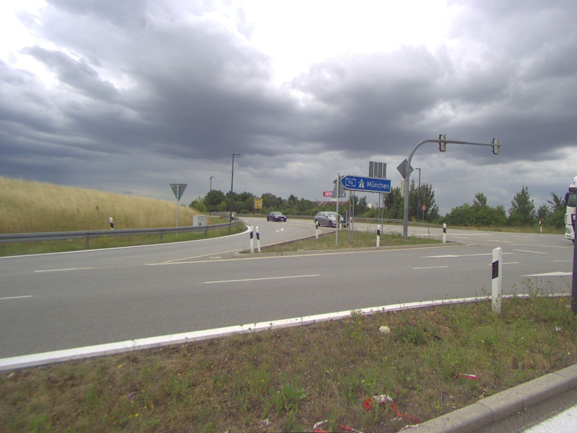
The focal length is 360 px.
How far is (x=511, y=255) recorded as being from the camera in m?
12.6

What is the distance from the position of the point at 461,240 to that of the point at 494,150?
9.27 metres

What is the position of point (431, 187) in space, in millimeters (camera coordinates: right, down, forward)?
(20426, -3968, 49272)

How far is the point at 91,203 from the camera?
24.7m

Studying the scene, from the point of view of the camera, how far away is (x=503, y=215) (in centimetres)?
4180

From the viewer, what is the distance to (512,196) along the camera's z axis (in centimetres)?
4223

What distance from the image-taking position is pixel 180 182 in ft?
73.1

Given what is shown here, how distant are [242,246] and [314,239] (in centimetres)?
686

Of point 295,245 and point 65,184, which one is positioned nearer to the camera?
point 295,245

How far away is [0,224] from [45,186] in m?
13.1

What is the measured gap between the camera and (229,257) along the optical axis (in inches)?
474

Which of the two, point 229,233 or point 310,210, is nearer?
point 229,233

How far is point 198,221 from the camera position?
25.4 m

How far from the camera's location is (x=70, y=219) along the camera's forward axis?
20861 mm

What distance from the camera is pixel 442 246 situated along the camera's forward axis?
15388 millimetres

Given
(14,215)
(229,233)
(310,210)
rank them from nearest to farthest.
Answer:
(14,215) < (229,233) < (310,210)

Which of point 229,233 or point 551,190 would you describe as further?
point 551,190

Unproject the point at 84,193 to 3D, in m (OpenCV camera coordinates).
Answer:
(-16.40, -1.80, 29.88)

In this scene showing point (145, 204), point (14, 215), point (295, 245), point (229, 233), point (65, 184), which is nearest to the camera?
point (295, 245)

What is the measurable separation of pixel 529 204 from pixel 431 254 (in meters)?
38.3

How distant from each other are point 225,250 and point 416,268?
23.4 feet

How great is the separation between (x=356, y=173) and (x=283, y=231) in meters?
7.60

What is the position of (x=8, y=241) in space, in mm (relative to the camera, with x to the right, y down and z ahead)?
(-12447, 1082, 16676)
